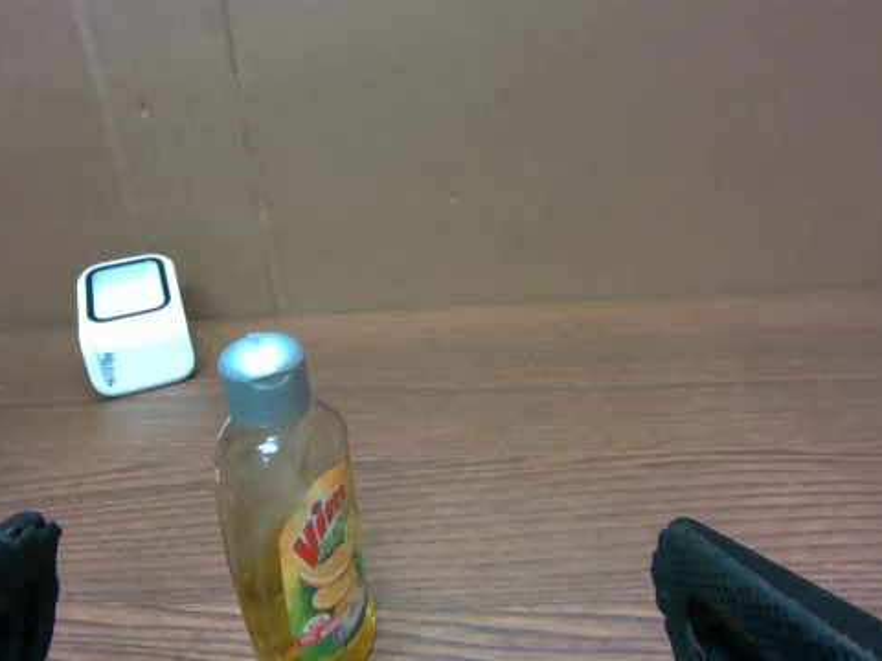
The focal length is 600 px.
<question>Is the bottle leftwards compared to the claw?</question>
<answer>Yes</answer>
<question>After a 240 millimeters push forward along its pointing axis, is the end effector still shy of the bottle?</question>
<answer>No</answer>
